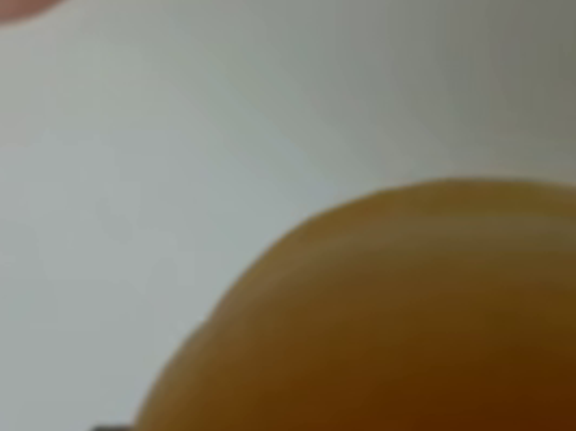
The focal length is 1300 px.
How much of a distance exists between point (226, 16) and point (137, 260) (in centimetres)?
4.0

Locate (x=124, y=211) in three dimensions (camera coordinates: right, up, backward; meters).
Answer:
(-0.022, 0.001, -0.185)

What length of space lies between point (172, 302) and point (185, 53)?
38mm

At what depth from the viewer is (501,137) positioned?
0.554 feet

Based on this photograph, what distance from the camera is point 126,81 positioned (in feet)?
0.580

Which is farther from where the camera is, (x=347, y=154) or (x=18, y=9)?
(x=347, y=154)

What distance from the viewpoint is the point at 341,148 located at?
174 millimetres

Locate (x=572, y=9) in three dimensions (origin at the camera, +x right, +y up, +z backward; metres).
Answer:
(0.035, 0.026, -0.159)

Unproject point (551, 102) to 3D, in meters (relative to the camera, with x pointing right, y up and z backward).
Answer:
(0.034, 0.014, -0.165)

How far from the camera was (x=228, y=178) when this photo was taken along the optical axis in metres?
0.180

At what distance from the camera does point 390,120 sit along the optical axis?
0.171 meters

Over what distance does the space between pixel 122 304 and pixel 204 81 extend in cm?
3.8

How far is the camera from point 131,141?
180 millimetres

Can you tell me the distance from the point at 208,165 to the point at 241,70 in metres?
0.015

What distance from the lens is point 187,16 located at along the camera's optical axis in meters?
0.170

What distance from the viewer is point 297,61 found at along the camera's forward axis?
17.0 centimetres

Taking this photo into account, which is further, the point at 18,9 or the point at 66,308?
the point at 66,308

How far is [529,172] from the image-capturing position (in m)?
0.170

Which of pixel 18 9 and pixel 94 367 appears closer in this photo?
pixel 18 9

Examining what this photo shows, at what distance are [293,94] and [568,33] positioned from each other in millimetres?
37
